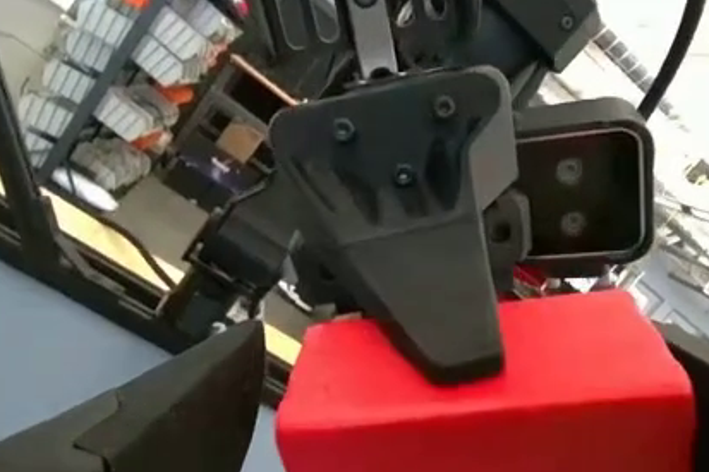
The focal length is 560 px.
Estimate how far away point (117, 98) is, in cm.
231.8
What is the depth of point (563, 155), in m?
0.18
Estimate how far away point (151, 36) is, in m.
2.21
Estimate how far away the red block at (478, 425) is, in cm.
8.2
